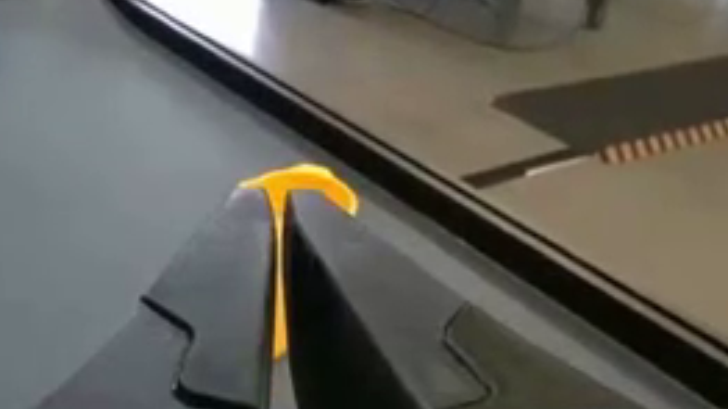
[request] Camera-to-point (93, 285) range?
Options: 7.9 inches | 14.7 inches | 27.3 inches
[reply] 14.7 inches
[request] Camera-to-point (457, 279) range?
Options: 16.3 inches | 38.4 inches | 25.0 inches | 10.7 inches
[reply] 16.3 inches
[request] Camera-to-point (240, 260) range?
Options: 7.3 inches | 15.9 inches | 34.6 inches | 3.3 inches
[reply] 3.3 inches
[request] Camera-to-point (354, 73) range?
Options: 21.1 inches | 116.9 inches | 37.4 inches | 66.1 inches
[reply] 116.9 inches
